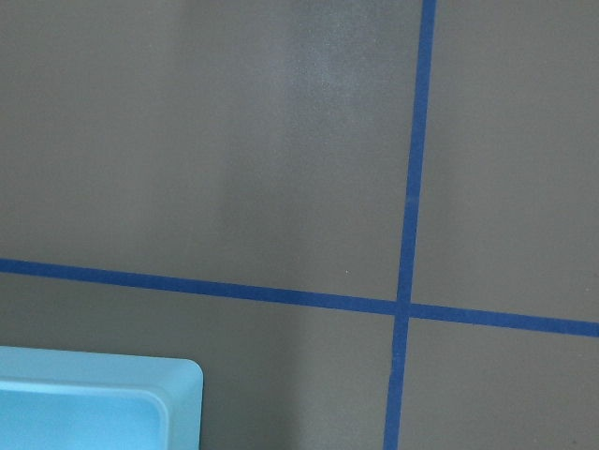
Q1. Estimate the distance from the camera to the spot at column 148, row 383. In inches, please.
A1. 8.9

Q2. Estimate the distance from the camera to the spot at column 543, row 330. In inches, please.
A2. 12.0

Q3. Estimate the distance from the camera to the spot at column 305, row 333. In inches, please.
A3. 12.2

